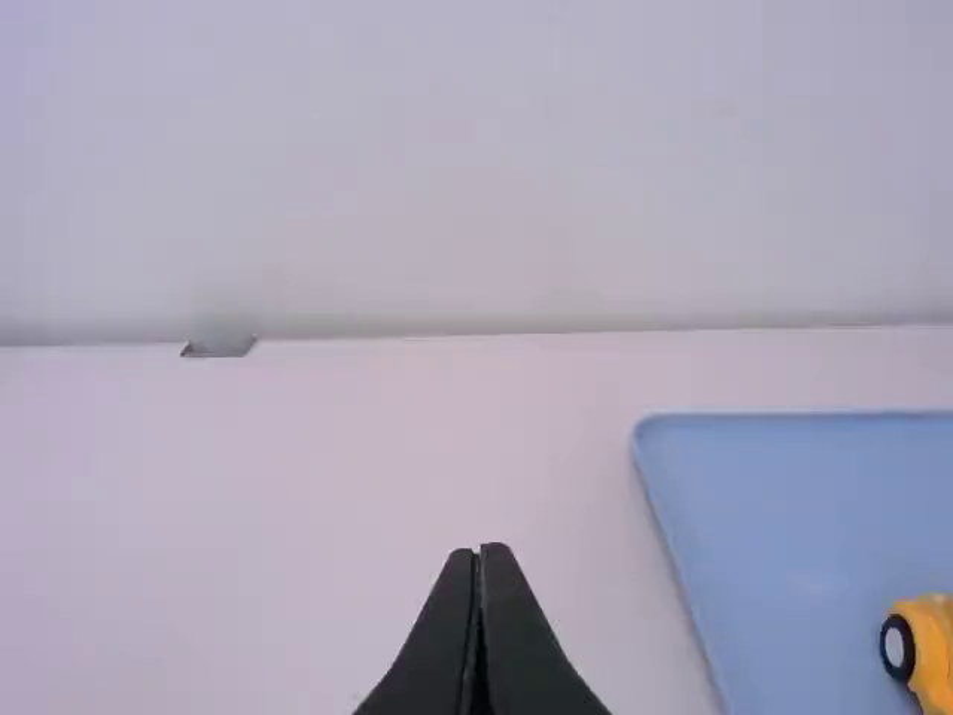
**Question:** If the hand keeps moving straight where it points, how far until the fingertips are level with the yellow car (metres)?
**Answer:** 0.12 meters

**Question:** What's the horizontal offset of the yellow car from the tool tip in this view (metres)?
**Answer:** Right: 0.20 meters

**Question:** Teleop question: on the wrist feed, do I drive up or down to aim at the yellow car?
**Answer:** Down

